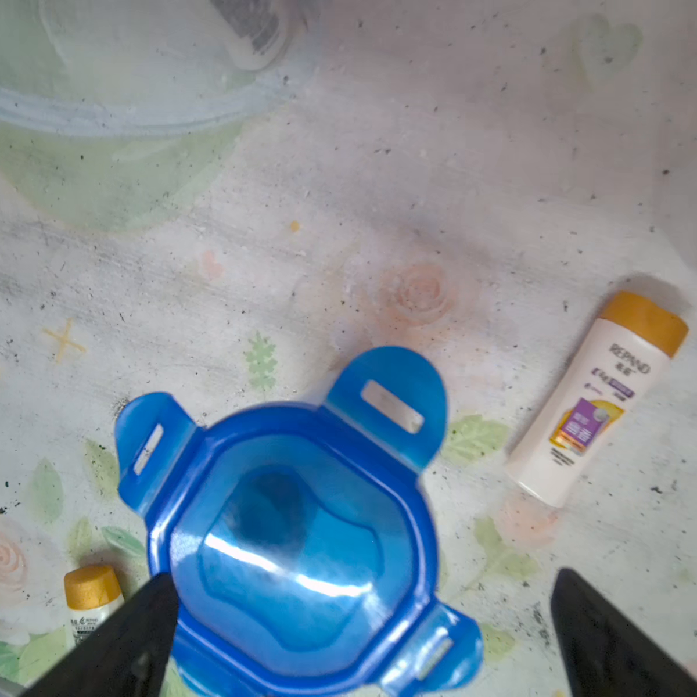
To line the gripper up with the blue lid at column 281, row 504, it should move 0.9 inches left and 0.2 inches up.
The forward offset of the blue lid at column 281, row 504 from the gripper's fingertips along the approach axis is 0.7 inches.
